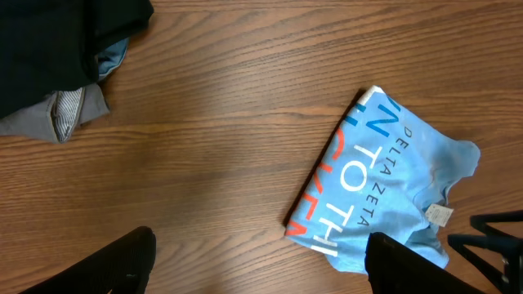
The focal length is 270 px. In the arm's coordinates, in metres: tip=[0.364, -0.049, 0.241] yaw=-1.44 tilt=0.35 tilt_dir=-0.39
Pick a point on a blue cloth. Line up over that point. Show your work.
Blue cloth: at (393, 166)
Where the gripper would land: (227, 144)
Gap right in the picture ≈ 0.213 m
Gap up in the picture ≈ -0.028 m
Picture right, in the arm's axes = (cos(yaw), sin(yaw)) = (cos(-1.44), sin(-1.44)) = (0.130, -0.991)
Picture up, in the arm's axes = (-sin(yaw), cos(yaw)) = (0.991, 0.130)
Move = gap right × picture right + gap up × picture up = 0.213 × (0.130, -0.991) + (-0.028) × (0.991, 0.130) = (0.000, -0.215) m
New position = tip + move = (0.364, -0.049) + (0.000, -0.215) = (0.364, -0.264) m
Length of the move = √(0.000² + (-0.215)²) = 0.215 m
Lined up already (within 0.02 m)? 0.215 ≥ 0.02, so no
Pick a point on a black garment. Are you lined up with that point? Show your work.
Black garment: at (57, 32)
Where the gripper would land: (227, 144)
Gap right in the picture ≈ -0.120 m
Gap up in the picture ≈ 0.098 m
Picture right, in the arm's axes = (cos(yaw), sin(yaw)) = (cos(-1.44), sin(-1.44)) = (0.130, -0.991)
Picture up, in the arm's axes = (-sin(yaw), cos(yaw)) = (0.991, 0.130)
Move = gap right × picture right + gap up × picture up = -0.120 × (0.130, -0.991) + 0.098 × (0.991, 0.130) = (0.082, 0.132) m
New position = tip + move = (0.364, -0.049) + (0.082, 0.132) = (0.446, 0.083) m
Length of the move = √(0.082² + 0.132²) = 0.155 m
Lined up (within 0.02 m)? 0.155 ≥ 0.02, so no
